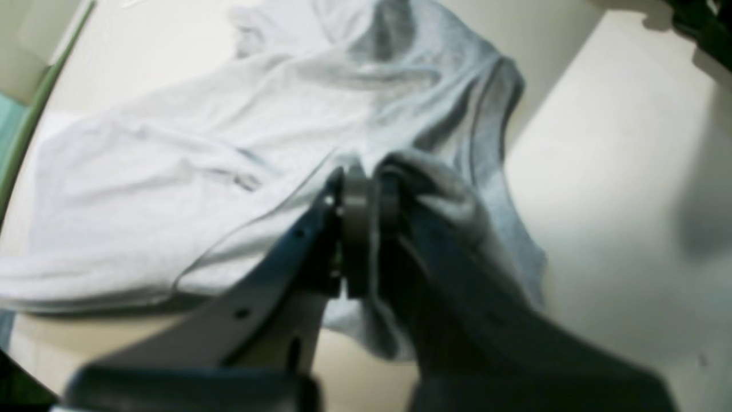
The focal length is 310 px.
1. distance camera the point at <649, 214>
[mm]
Roughly 197mm.
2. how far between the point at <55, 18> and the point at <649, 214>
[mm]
It's about 974mm.
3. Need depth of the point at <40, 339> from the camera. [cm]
About 37.4cm from the camera.
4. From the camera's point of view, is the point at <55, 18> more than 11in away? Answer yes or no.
Yes.
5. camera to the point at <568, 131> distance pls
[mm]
Roughly 227mm from the viewpoint.
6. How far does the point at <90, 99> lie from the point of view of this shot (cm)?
Maybe 49.5cm.
